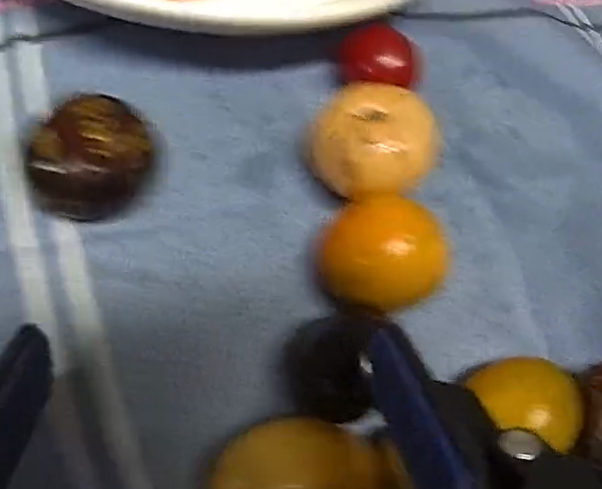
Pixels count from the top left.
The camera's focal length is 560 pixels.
**Question:** Depth-wise, point x=131, y=193 or point x=574, y=370: which comes first?
**Answer:** I'd say point x=131, y=193.

**Question:** For the log: distance between point x=461, y=93 and point x=585, y=383? Report lengths in m.
**Answer:** I get 0.133m.

**Question:** Point x=461, y=93 and point x=34, y=166: which one is nearer to the camera?
**Answer:** It looks like point x=34, y=166 is nearer.

**Question:** Judging by depth only, is point x=130, y=53 nearer to the viewer than point x=425, y=373? (yes/no)
**Answer:** No

**Question:** Is the gap between the camera and point x=585, y=383 smaller than 0.08m? (yes/no)
**Answer:** No

**Question:** In the actual world, point x=131, y=193 is how far from point x=574, y=370? Report lengths in m.
**Answer:** Approximately 0.178m.

**Question:** How far do you reckon point x=34, y=166 is from point x=425, y=373? Report lengths in m.
**Answer:** Estimated: 0.119m.

